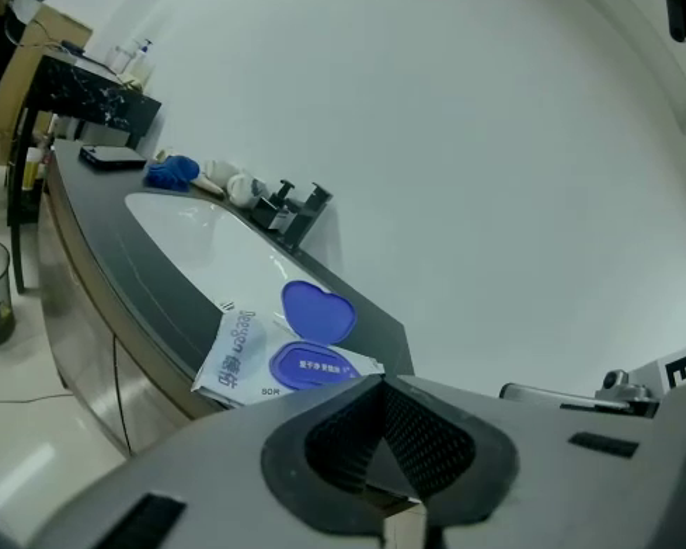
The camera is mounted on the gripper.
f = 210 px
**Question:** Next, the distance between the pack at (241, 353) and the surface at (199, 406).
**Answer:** 62 mm

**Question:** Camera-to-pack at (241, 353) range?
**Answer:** 173 mm

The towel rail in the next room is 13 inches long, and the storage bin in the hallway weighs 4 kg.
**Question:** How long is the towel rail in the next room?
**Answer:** 13 inches

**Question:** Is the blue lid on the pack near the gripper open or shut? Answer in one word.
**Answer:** Open

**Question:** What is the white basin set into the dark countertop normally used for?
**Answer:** It is normally used for washing hands or rinsing things with water.

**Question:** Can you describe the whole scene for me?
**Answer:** A dark countertop with a white sink runs along a plain pale wall, with various small items such as a bright blue bundle set along its back edge. A white and blue pack sits close to the gripper at the bottom of the view. To the left there is a dark table with bottles on it, standing on a shiny, light-coloured floor.

